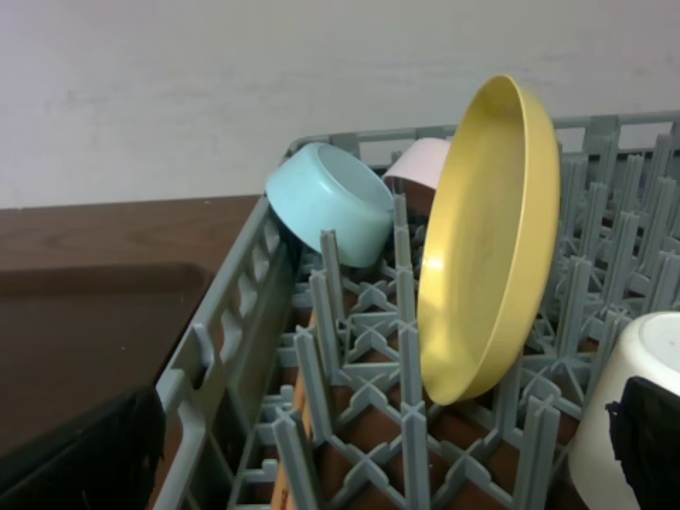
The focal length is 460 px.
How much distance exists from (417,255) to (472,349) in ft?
0.533

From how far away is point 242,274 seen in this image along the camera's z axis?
0.308m

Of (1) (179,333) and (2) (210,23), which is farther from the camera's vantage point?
(2) (210,23)

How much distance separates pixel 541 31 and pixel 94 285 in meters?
0.547

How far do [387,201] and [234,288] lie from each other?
159 millimetres

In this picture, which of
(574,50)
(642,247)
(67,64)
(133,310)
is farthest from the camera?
(67,64)

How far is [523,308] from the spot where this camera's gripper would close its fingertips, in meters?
0.107

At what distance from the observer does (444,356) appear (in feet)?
1.000

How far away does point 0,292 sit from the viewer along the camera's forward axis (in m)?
0.484

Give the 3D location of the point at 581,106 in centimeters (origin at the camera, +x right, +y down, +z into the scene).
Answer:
(29.3, -17.9, 53.0)

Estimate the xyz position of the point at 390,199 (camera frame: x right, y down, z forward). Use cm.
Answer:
(4.4, -4.8, 39.1)

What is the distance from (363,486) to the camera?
252mm

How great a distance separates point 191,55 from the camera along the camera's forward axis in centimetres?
55.4

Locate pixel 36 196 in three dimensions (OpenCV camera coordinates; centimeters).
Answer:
(-42.1, -8.2, 67.6)

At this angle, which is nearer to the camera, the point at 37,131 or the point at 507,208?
the point at 507,208

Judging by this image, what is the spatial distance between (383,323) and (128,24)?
46.2 centimetres

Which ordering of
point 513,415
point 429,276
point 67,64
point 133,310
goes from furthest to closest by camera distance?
point 67,64, point 133,310, point 429,276, point 513,415

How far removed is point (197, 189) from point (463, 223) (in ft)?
1.405

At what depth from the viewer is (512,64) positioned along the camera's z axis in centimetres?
51.7

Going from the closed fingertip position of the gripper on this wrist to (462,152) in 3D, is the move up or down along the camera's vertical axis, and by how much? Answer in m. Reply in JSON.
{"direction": "up", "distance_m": 0.107}

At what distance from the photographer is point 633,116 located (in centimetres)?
46.2

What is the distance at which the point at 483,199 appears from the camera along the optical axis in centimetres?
30.0

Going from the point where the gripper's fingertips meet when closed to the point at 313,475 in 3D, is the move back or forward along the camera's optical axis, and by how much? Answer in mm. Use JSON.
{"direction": "forward", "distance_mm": 118}

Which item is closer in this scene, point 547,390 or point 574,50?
point 547,390

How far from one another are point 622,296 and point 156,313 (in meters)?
0.389

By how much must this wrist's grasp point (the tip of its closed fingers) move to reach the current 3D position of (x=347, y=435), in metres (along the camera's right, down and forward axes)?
(-0.003, 0.077, 0.189)

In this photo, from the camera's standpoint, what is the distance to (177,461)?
0.213m
